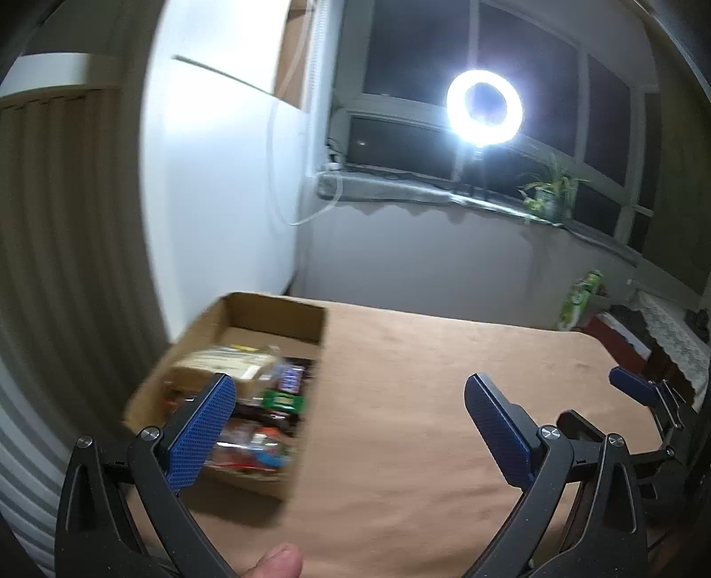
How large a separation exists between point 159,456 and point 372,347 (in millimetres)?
369

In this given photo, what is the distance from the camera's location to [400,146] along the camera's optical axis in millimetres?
1391

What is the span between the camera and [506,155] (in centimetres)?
129.5

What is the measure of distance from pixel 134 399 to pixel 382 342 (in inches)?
13.73

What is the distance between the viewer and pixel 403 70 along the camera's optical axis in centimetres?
112.7

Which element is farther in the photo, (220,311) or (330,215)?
(330,215)

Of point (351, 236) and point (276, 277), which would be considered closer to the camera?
point (276, 277)

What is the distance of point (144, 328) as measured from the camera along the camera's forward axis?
25.8cm

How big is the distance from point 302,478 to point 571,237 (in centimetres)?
112.4

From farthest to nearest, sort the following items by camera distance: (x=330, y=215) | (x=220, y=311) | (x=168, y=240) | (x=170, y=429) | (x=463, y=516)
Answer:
(x=330, y=215) → (x=220, y=311) → (x=168, y=240) → (x=463, y=516) → (x=170, y=429)

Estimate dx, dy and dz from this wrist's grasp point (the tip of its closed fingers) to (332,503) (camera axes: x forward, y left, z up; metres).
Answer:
(0.066, 0.015, -0.156)

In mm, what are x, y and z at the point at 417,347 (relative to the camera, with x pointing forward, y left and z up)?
(419, -108, -82)

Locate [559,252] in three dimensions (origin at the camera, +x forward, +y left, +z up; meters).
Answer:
(0.807, -0.800, 0.162)

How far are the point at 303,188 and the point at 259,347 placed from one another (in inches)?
23.00

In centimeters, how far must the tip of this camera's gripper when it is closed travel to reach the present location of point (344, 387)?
21.8

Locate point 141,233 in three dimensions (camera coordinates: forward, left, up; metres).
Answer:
(0.198, 0.197, 0.058)

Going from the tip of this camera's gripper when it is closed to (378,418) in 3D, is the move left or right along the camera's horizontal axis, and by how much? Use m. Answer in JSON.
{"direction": "right", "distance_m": 0.035}

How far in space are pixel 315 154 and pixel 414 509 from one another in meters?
0.958

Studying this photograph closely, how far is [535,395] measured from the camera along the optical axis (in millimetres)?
330

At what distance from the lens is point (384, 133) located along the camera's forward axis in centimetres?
136.2

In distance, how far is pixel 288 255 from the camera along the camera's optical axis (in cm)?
79.3

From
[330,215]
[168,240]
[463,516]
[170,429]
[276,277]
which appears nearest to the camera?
[170,429]

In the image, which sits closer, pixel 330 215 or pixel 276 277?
pixel 276 277

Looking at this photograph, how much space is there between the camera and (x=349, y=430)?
10.84 inches

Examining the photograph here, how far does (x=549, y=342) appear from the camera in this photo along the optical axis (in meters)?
0.455

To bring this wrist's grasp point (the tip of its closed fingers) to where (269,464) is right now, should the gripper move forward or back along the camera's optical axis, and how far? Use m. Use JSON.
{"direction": "forward", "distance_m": 0.075}

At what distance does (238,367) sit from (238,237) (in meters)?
0.280
